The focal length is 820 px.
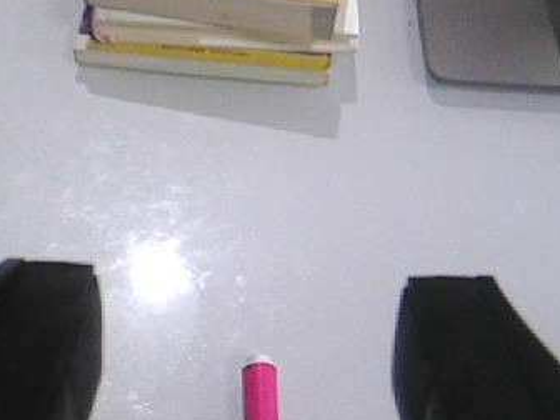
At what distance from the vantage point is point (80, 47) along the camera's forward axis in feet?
1.552

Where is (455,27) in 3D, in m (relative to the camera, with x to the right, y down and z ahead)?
(0.113, -0.117, 0.520)

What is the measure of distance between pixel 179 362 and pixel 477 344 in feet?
1.015

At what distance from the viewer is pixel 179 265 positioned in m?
0.421

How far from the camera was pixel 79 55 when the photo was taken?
47.7 cm

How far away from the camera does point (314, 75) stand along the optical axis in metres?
0.484

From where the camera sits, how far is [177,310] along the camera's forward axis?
408 millimetres

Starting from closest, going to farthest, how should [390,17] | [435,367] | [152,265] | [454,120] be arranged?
[435,367], [152,265], [454,120], [390,17]

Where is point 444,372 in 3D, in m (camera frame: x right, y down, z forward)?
(0.018, 0.018, 0.094)

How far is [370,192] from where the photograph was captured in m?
0.457

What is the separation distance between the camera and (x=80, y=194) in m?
0.438

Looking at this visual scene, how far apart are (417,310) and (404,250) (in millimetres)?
337

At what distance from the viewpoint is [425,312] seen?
10.5cm

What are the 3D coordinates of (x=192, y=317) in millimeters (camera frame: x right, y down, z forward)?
(-43, 52, 407)

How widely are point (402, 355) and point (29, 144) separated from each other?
381 mm

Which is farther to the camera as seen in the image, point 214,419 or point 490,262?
point 490,262

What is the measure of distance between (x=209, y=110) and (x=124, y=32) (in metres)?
0.068

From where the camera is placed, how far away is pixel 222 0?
44.6 cm

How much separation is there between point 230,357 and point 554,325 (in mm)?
164

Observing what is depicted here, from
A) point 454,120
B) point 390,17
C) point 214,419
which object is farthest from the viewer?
point 390,17

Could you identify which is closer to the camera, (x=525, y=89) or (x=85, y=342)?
(x=85, y=342)

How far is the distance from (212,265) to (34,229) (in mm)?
95

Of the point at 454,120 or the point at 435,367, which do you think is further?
the point at 454,120
